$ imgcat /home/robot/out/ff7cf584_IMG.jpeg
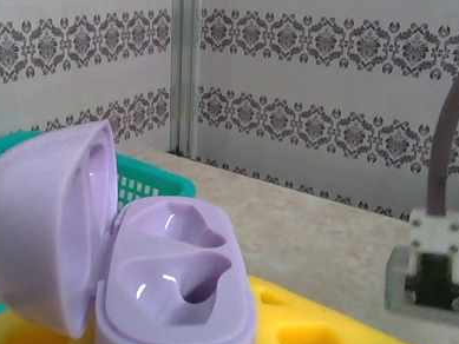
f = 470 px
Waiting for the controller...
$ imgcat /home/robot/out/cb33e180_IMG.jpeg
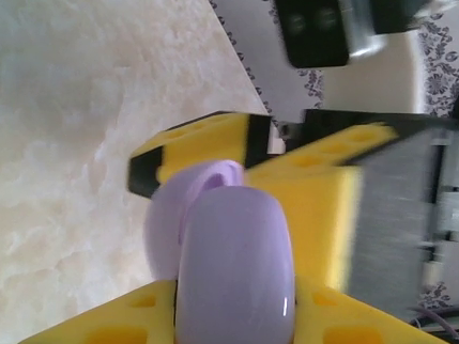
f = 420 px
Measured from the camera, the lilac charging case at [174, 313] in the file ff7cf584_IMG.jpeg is 6.6 cm away.
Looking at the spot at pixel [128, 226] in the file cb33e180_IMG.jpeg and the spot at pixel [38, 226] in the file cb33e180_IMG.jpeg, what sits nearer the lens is the spot at pixel [38, 226] in the file cb33e180_IMG.jpeg.
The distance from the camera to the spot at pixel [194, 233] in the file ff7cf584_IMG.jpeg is 8.5 cm.
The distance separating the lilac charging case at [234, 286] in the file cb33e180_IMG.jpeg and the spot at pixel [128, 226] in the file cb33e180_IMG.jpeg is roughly 24.8 cm.
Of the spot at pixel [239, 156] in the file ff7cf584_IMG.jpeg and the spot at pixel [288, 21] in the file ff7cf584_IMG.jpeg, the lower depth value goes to the spot at pixel [288, 21] in the file ff7cf584_IMG.jpeg.
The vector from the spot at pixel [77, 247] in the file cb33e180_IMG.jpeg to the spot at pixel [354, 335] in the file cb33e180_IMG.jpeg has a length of 22.4 cm.
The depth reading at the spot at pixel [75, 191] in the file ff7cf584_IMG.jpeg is 6.2 cm.
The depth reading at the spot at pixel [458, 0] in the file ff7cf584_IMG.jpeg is 59.2 cm.
